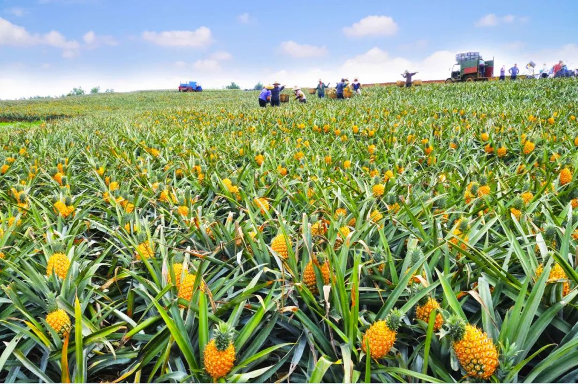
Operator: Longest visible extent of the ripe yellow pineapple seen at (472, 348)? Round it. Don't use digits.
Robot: Twenty-two centimetres.
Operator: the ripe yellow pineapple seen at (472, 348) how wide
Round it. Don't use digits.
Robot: Twelve centimetres.
